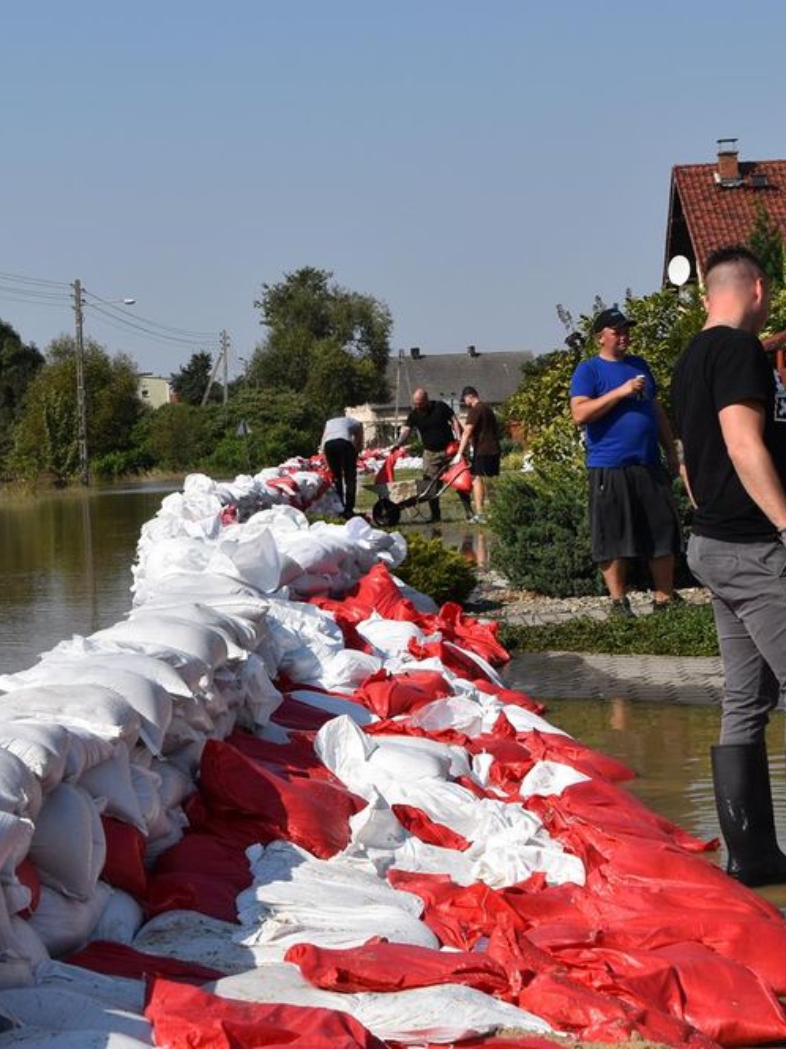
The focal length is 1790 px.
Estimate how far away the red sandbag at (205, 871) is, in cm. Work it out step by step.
Edges: (148, 876), (252, 876)
True size ≈ 26.9 cm
Size in the image = 252 - 148 = 104 px
Distance = focal length × true size / size in the image = 1790 × 26.9 / 104 = 463.0 cm
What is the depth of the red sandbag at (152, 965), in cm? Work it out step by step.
Edges: (72, 953), (220, 977)
True size ≈ 33.0 cm
Size in the image = √((220 - 72)² + (977 - 953)²) = 150 px
Distance = focal length × true size / size in the image = 1790 × 33.0 / 150 = 393.8 cm
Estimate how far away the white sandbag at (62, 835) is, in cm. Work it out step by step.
Edges: (69, 783), (69, 897)
True size ≈ 25.9 cm
Size in the image = 897 - 783 = 114 px
Distance = focal length × true size / size in the image = 1790 × 25.9 / 114 = 406.7 cm
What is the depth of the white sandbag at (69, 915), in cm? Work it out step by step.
Edges: (28, 919), (100, 919)
True size ≈ 15.7 cm
Size in the image = 100 - 28 = 72 px
Distance = focal length × true size / size in the image = 1790 × 15.7 / 72 = 390.3 cm
